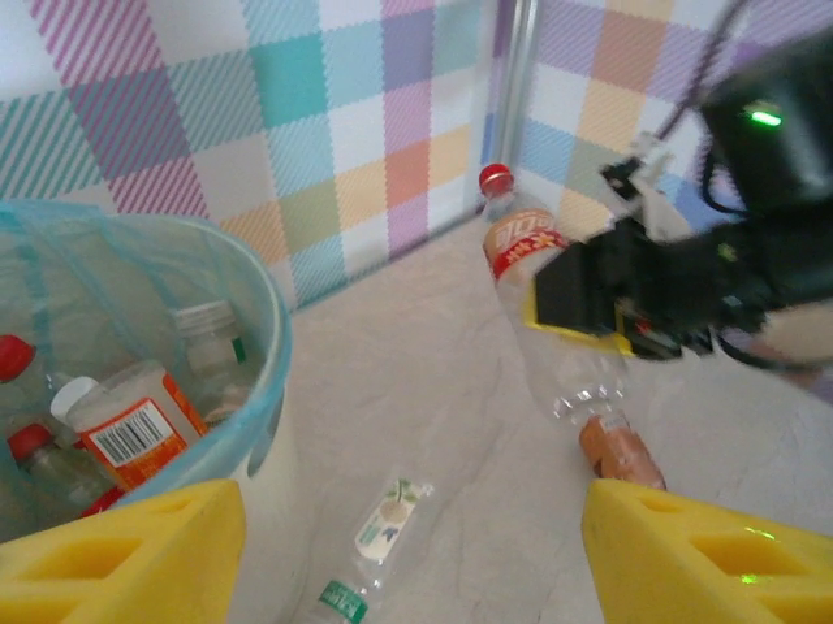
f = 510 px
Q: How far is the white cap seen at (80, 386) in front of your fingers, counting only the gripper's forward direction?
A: 218 mm.
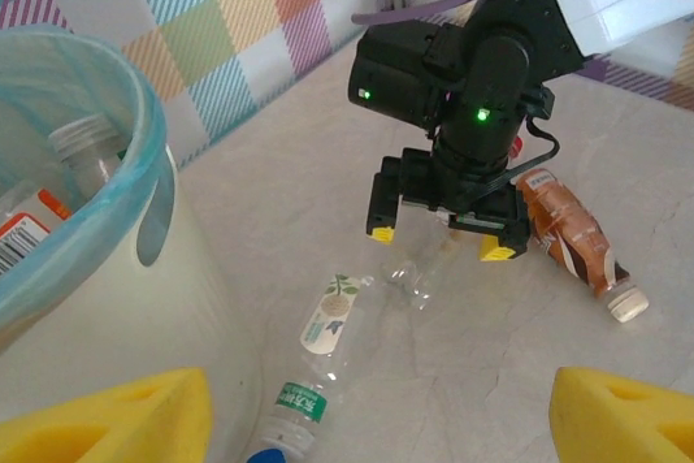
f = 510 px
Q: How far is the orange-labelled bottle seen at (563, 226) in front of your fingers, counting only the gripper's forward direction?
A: 357 mm.
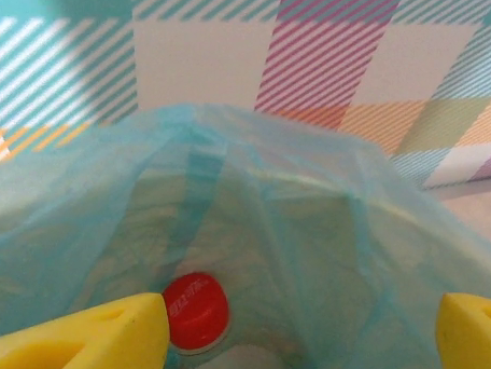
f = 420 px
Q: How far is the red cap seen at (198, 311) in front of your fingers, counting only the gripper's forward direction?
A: 65 mm.
